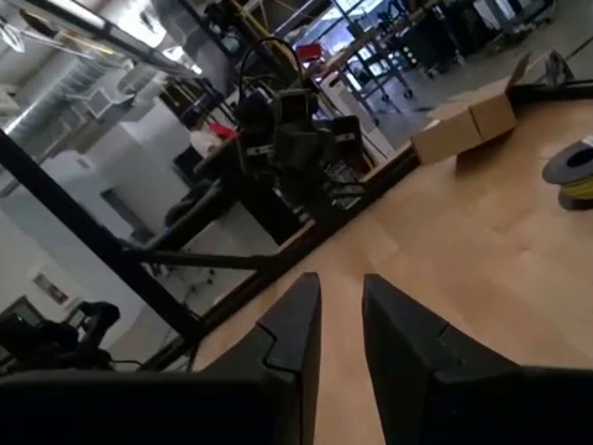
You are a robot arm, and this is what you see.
[request] Left or right of the gripper: the black round disc at x=572, y=204? Tell me briefly.
[reply] Right, that's it.
[request] How far does the hand have to reach forward to get level with the black round disc at x=572, y=204? Tell me briefly.
[reply] Approximately 0.256 m.
